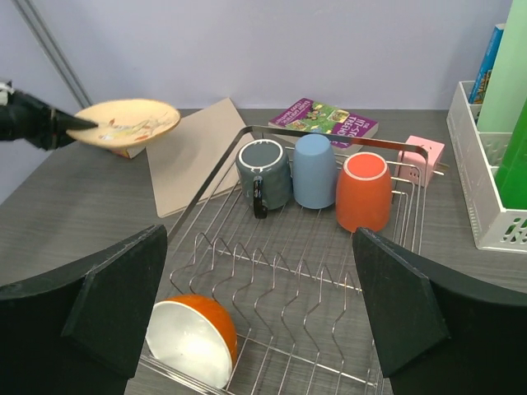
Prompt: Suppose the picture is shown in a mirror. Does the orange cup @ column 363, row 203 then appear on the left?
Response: Yes.

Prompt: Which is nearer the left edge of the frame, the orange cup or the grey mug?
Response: The grey mug.

